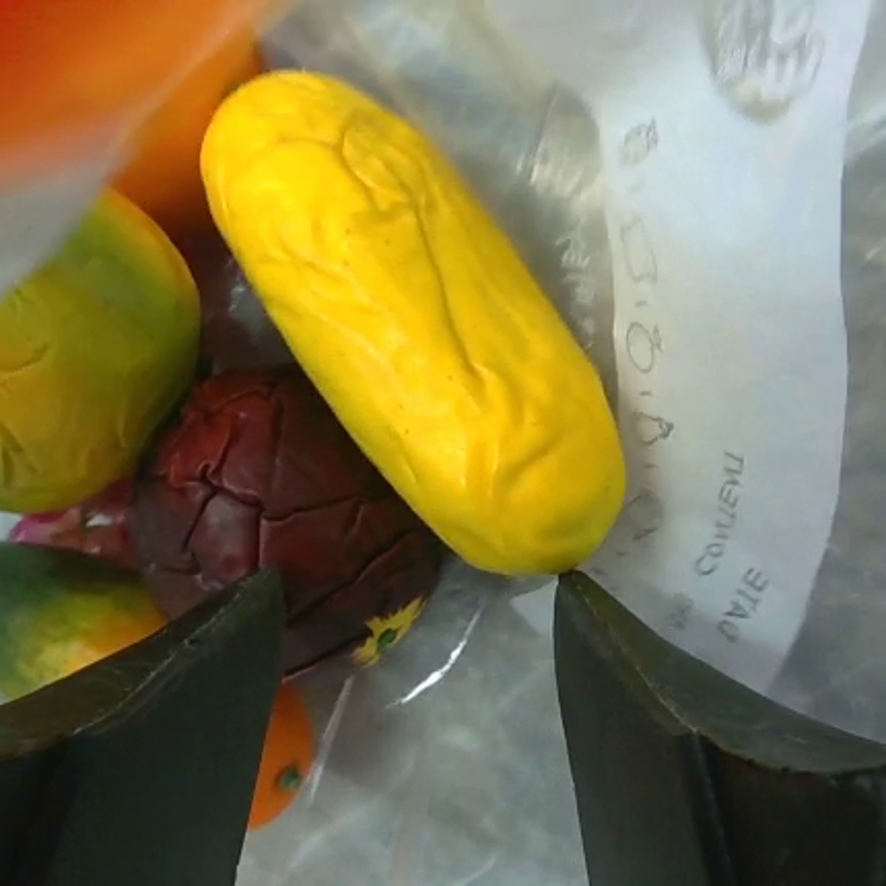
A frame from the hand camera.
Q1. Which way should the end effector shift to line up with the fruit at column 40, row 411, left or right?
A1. left

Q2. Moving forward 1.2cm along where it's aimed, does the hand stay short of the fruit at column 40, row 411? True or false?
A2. True.

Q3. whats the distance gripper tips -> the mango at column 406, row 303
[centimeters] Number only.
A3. 5.1

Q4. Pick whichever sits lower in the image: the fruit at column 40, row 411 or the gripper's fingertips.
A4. The gripper's fingertips.

